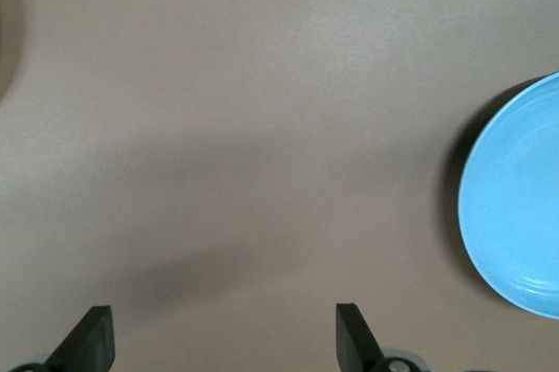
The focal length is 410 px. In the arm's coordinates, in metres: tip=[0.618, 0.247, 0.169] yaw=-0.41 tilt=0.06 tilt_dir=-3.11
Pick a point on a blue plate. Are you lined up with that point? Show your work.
Blue plate: at (533, 195)
Spot straight below the gripper: (248, 208)
Offset right in the picture ~ 0.228 m
Offset up in the picture ~ 0.010 m
Picture right, in the arm's axes = (cos(yaw), sin(yaw)) = (cos(-0.41), sin(-0.41)) = (0.917, -0.399)
Picture up, in the arm's axes = (-sin(yaw), cos(yaw)) = (0.399, 0.917)
Move = offset right * picture right + offset up * picture up = 0.228 * (0.917, -0.399) + 0.010 * (0.399, 0.917) = (0.213, -0.082) m
New position = tip + move = (0.618, 0.247) + (0.213, -0.082) = (0.831, 0.165) m
Length of the move = sqrt(0.213**2 + (-0.082)**2) = 0.228 m
Lined up (within 0.02 m)? 0.228 >= 0.02, so no
